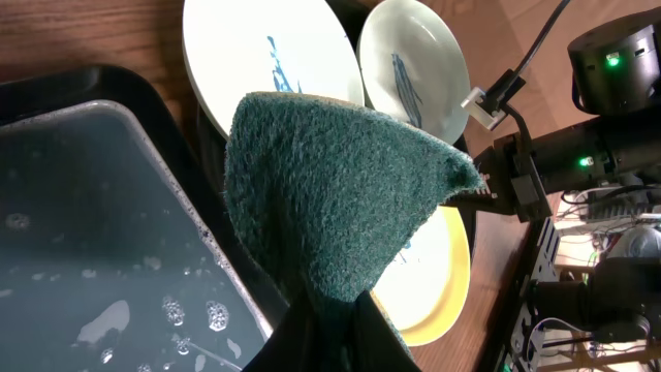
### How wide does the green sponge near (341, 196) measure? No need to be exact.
approximately 6 cm

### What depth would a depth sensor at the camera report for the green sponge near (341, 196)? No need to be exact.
approximately 8 cm

